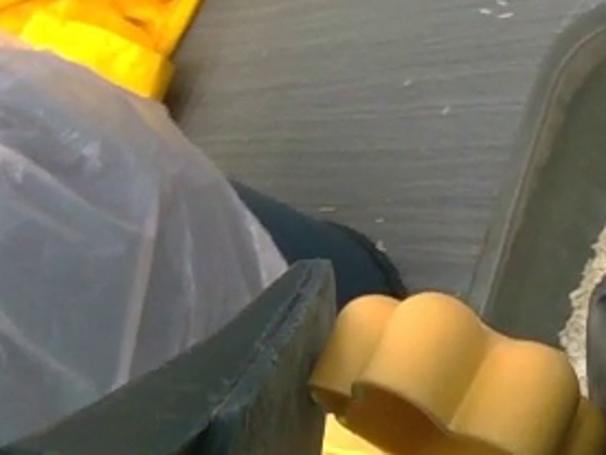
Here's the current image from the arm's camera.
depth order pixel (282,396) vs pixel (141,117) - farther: pixel (141,117)
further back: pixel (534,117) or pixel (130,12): pixel (130,12)
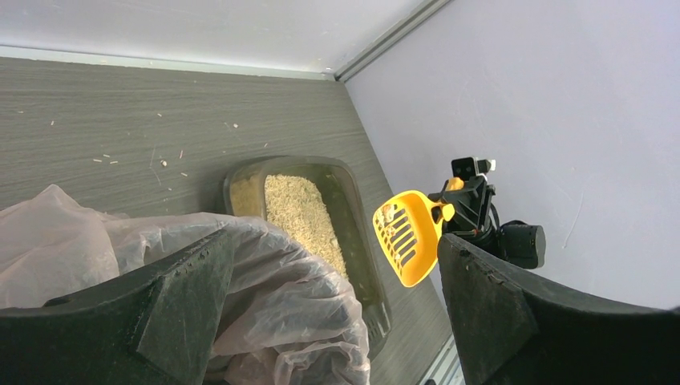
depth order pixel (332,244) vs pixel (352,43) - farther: pixel (352,43)
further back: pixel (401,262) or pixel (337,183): pixel (337,183)
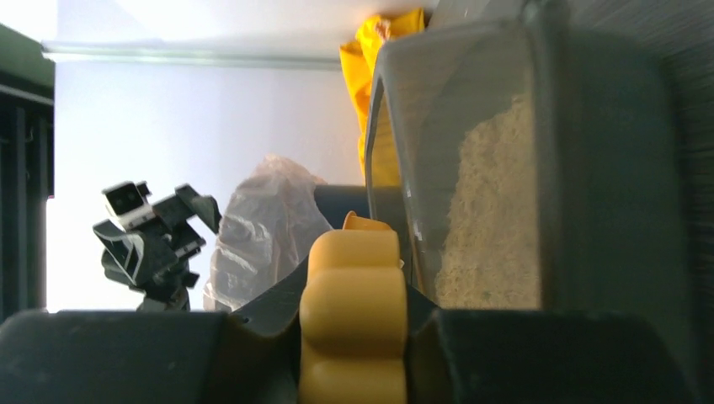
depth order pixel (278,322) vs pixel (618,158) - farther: pixel (618,158)
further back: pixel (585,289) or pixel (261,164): pixel (261,164)
